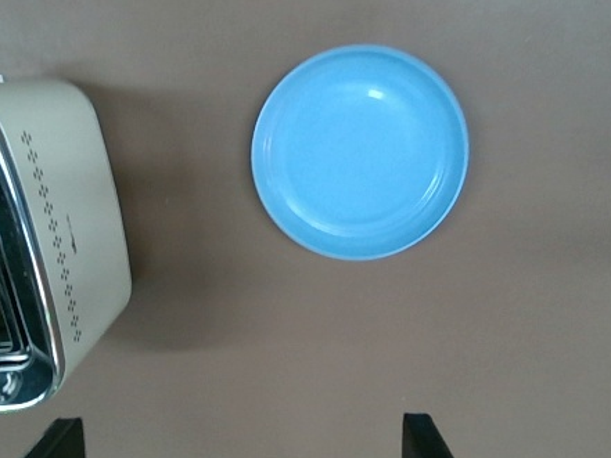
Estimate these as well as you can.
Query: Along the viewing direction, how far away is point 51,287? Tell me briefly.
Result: Depth: 0.388m.
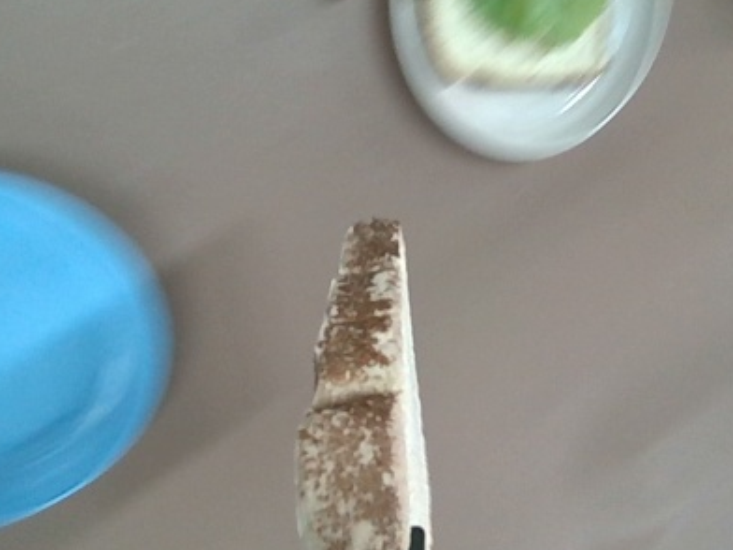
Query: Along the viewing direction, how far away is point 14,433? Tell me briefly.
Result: Depth: 0.425m.
